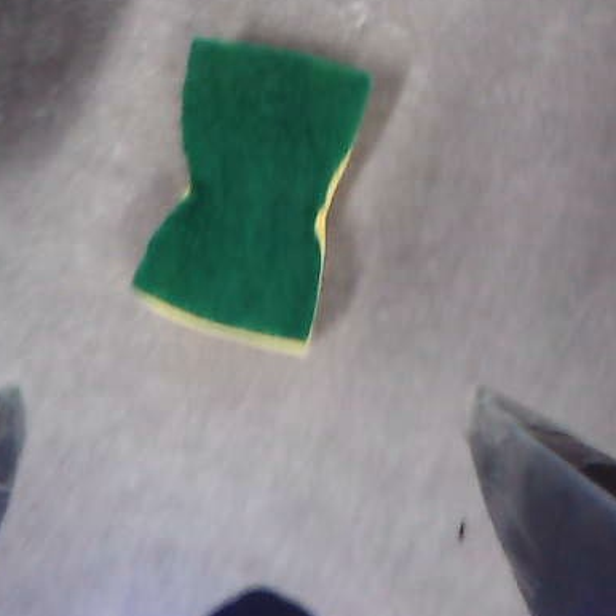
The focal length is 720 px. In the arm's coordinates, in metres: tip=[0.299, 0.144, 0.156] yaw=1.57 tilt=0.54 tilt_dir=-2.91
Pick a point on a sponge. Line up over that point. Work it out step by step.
Sponge: at (230, 265)
Where the gripper would land: (296, 392)
Offset right in the picture: about -0.020 m
Offset up in the picture: about 0.044 m
Picture right, in the arm's axes = (cos(yaw), sin(yaw)) = (cos(1.57), sin(1.57)) = (0.001, 1.000)
Picture up, in the arm's axes = (-sin(yaw), cos(yaw)) = (-1.000, 0.001)
Move = offset right * picture right + offset up * picture up = -0.020 * (0.001, 1.000) + 0.044 * (-1.000, 0.001) = (-0.044, -0.020) m
Goal = tip + move = (0.299, 0.144) + (-0.044, -0.020) = (0.255, 0.124) m
Distance to move = sqrt((-0.044)^2 + (-0.020)^2) = 0.048 m
Lined up to begin with (within 0.02 m)? 0.048 >= 0.02, so no
